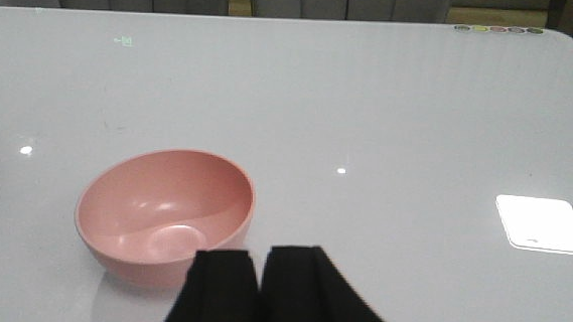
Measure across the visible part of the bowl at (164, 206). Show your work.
True size ≈ 13.0 cm
Opposite edges: (95, 258), (238, 167)
Size in pixels = √((238 − 95)² + (258 − 167)²) = 169 px
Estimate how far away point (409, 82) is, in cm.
66.7
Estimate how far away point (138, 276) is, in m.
0.333
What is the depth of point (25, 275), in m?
0.392
